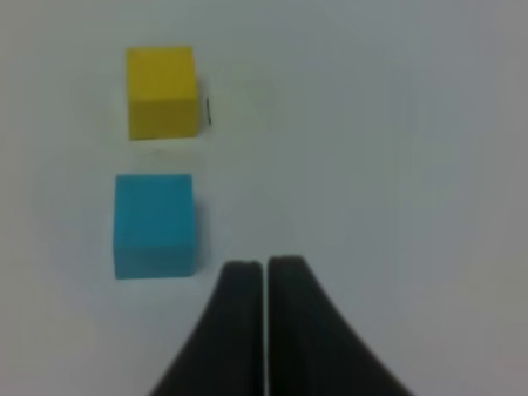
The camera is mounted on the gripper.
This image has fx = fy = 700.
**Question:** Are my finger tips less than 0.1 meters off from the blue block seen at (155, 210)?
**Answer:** nope

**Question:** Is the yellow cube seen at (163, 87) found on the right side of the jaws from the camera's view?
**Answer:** nope

